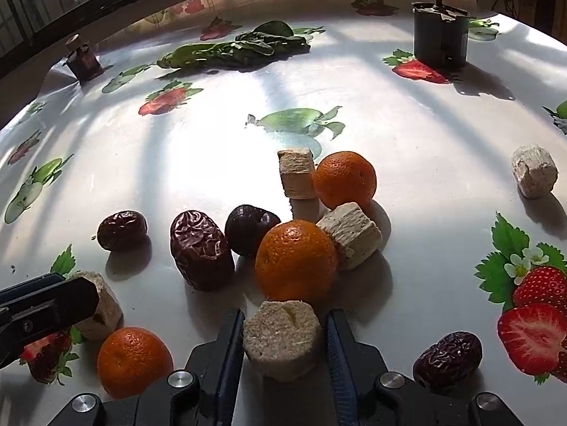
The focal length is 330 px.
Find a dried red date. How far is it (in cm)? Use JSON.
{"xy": [200, 248], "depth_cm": 13.5}
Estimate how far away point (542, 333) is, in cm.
10.0
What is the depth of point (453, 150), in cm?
18.1
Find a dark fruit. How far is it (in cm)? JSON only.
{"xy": [446, 363], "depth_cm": 9.5}
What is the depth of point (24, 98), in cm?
116.0
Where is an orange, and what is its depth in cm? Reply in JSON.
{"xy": [296, 255], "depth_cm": 11.6}
